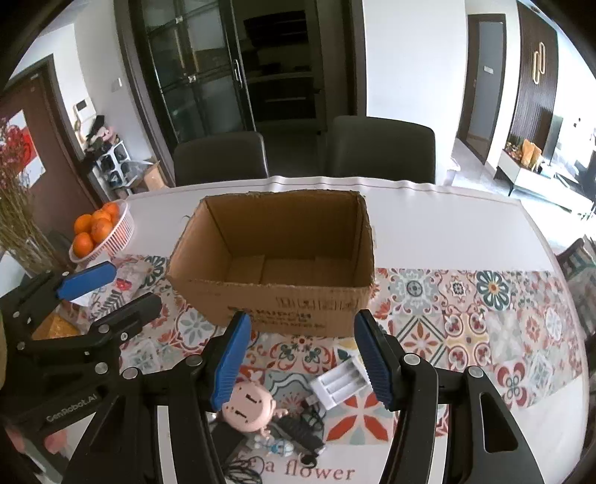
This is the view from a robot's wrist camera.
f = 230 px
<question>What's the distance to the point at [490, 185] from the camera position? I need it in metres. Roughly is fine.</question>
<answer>1.7 meters</answer>
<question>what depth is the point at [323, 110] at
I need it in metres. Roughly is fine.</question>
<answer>1.3 meters</answer>
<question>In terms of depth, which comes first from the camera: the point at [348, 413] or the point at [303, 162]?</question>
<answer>the point at [348, 413]</answer>
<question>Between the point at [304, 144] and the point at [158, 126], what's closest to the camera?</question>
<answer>the point at [158, 126]</answer>
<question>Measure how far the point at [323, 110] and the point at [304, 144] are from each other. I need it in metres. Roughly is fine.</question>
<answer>1.0 meters</answer>
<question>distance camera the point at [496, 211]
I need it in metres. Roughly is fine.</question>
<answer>0.5 meters</answer>
